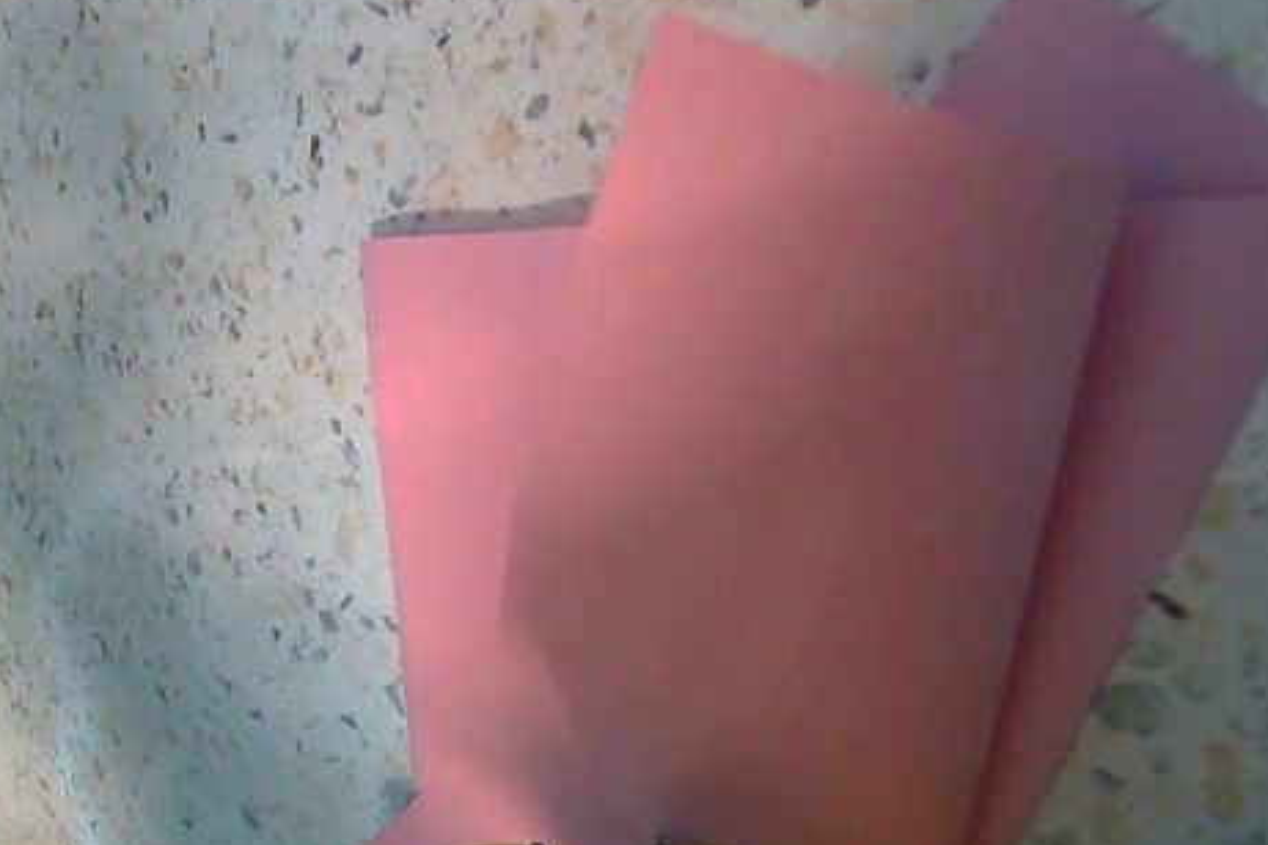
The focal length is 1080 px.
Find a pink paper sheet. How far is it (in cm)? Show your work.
Pixel: (777, 480)
Edge pixels: (603, 194), (1040, 788)
Apparent size = √((1040 - 603)² + (788 - 194)²) = 737 px
True size ≈ 5.0 cm
Distance = focal length × true size / apparent size = 1080 × 5.0 / 737 = 7.3 cm
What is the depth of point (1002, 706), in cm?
6.9
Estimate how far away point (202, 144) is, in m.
0.117
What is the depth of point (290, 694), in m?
0.130
